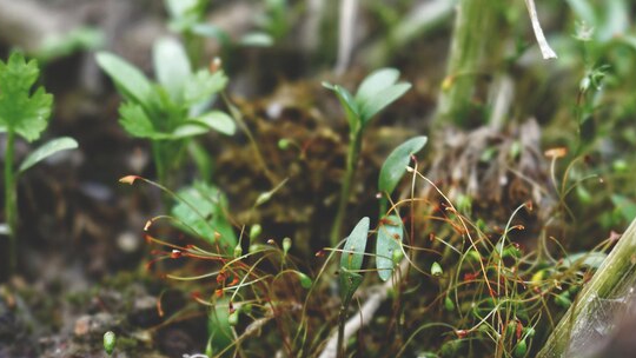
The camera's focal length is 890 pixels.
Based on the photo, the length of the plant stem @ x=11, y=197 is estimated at 27 mm.
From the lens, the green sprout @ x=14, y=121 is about 165 mm away.
